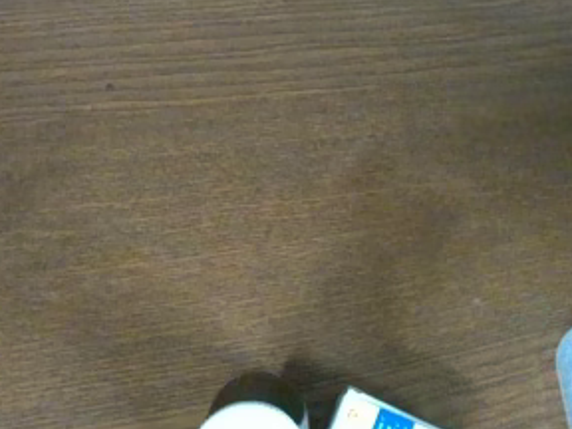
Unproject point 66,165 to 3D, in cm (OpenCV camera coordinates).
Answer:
(-10.0, -2.2, 30.3)

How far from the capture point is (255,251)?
290 mm

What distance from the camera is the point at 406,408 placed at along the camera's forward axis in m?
0.266

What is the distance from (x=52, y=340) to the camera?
27.7 cm

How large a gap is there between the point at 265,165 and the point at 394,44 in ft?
0.300

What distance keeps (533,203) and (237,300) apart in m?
0.144

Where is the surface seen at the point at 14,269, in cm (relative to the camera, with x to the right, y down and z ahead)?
(-11.8, 2.4, 28.7)

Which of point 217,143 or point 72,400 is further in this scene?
point 217,143

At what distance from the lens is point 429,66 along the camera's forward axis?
32.1 cm

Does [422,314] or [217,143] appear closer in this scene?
[422,314]

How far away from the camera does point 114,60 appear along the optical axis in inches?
12.67

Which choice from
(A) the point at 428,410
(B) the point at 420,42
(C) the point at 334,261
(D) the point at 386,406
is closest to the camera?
(D) the point at 386,406

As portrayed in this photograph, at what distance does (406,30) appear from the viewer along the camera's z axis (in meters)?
0.328

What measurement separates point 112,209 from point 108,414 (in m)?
0.090

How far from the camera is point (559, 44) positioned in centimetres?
32.5

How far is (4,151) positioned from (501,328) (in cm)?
23.9

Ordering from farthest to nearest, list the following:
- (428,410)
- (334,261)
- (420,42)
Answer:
(420,42) → (334,261) → (428,410)

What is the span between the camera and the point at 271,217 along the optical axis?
0.295 meters

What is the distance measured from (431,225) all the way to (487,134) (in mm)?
55

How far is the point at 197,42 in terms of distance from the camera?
325mm

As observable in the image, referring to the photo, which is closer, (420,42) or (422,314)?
(422,314)

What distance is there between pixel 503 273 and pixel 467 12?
0.451ft

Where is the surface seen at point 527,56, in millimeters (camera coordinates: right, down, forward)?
(122, -79, 322)
